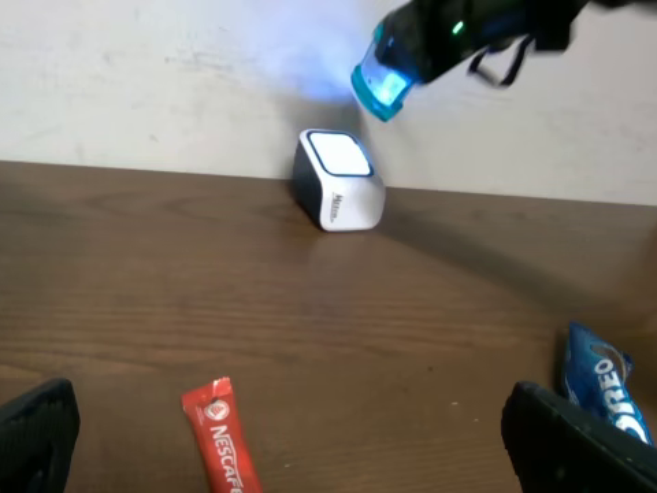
Operator: How far forward must the end effector still travel before its fingertips come level with the blue packet at [600, 367]? Write numbers in words.
Robot: Eighteen centimetres.
Operator: Find the left/right offset of the blue packet at [600, 367] relative to the tips of the gripper. Write numbers in words.
Robot: Twenty-three centimetres right.
